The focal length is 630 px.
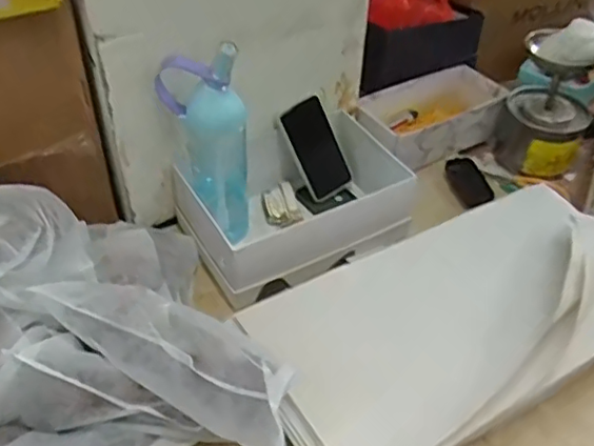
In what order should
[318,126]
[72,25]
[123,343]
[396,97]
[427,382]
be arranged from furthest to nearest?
[396,97]
[318,126]
[427,382]
[72,25]
[123,343]

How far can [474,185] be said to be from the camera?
105.1cm

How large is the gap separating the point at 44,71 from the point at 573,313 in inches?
27.05

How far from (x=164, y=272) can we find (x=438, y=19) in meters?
0.664

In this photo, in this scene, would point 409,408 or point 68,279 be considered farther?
point 409,408

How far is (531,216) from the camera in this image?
85.6 cm

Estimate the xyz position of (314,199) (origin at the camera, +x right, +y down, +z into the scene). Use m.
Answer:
(0.028, -0.038, 1.000)

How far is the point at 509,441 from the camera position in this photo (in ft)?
2.419

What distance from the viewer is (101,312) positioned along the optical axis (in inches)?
25.12

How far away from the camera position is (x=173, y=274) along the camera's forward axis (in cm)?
82.1

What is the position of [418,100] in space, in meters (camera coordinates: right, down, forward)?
(0.220, -0.222, 1.133)

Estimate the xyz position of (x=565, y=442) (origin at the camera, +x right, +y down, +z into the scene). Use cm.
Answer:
(31.5, 25.8, 73.7)

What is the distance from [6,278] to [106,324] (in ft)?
0.385

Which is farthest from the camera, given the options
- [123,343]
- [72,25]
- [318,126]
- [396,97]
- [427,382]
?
[396,97]

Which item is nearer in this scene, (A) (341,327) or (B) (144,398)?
(B) (144,398)

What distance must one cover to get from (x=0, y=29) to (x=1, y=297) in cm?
28.9

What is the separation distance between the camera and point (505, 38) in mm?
1287

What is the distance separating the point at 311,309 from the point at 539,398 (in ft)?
1.039

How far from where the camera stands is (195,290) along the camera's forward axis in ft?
2.862

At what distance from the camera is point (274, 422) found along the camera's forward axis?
0.640m

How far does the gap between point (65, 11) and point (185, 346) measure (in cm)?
39.6

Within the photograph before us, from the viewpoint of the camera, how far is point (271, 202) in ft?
3.264
